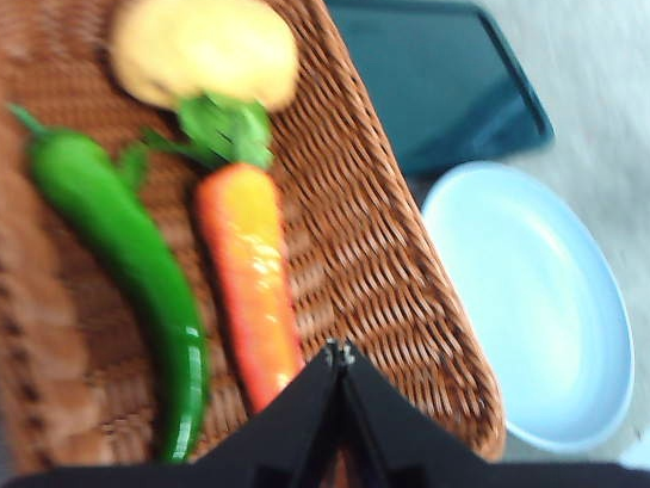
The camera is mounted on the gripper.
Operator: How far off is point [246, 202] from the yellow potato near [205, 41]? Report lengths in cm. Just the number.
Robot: 7.6
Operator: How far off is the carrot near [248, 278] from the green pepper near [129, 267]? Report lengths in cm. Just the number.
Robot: 5.1
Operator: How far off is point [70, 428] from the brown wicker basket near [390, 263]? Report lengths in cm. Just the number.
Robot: 16.5
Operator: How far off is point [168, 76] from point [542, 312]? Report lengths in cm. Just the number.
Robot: 30.4
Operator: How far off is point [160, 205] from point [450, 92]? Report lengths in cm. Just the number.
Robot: 28.1
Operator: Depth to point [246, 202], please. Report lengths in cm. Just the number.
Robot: 25.1
